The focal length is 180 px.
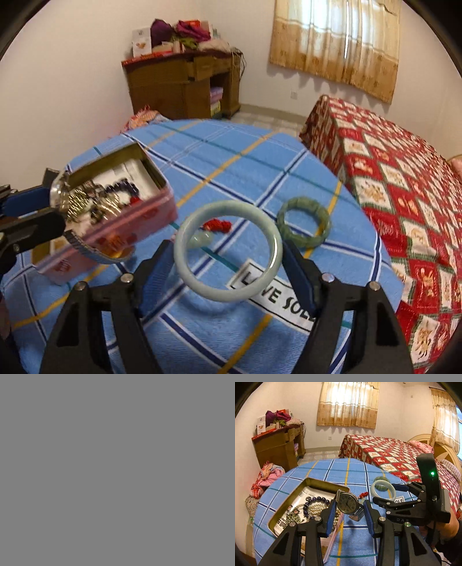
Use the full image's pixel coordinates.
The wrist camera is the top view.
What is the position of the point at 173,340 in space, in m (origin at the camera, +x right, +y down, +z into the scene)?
(-0.043, 0.121, 0.107)

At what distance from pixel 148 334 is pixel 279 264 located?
127mm

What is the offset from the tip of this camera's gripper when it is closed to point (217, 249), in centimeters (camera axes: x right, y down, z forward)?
(-0.9, 1.8, 4.5)

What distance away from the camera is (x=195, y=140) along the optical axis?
1.037 feet

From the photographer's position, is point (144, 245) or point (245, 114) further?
point (245, 114)

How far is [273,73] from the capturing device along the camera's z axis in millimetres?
1614

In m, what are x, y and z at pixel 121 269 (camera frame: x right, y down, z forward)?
(-0.109, 0.077, 0.151)

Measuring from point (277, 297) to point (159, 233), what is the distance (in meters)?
0.140

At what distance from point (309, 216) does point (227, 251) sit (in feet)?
0.345

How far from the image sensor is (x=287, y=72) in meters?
1.533

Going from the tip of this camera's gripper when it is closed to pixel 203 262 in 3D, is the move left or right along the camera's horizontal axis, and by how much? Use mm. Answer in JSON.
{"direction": "left", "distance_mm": 23}

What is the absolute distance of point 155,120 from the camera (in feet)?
3.630

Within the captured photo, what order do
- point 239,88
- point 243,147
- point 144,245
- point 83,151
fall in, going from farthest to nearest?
1. point 239,88
2. point 83,151
3. point 243,147
4. point 144,245

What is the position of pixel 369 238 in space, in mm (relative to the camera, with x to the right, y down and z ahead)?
(171, 50, 154)

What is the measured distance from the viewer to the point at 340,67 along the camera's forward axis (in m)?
1.167

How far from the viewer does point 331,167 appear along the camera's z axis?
0.505 metres

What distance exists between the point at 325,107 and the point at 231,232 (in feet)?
2.989

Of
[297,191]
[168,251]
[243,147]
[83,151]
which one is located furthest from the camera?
[83,151]

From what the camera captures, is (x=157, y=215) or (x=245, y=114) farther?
(x=245, y=114)

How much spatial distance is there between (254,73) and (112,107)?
1.568 metres

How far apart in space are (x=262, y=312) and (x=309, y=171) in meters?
0.207

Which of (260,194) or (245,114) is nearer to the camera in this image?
(260,194)

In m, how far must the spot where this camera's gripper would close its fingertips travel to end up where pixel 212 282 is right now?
0.050

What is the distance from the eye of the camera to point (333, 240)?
164mm

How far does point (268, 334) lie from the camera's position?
0.110m

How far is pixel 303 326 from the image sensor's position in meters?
0.108

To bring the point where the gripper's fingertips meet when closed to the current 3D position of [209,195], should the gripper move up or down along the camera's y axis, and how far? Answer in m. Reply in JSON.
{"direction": "up", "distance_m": 0.038}
